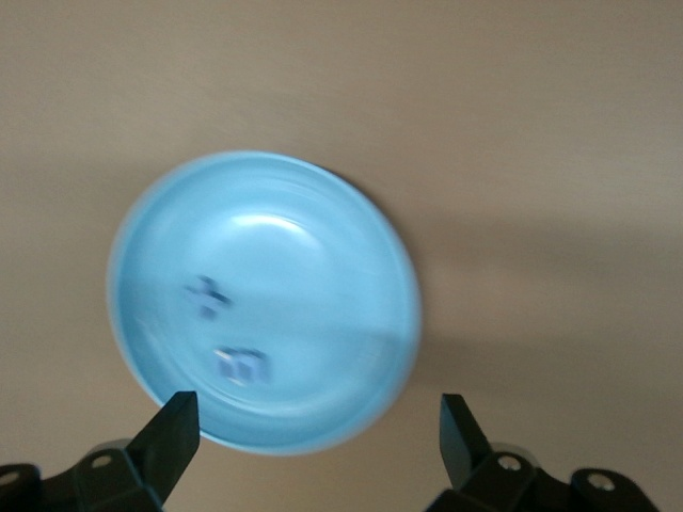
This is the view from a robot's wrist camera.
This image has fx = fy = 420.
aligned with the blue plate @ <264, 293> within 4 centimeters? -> No.
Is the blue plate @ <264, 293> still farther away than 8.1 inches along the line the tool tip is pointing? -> No.
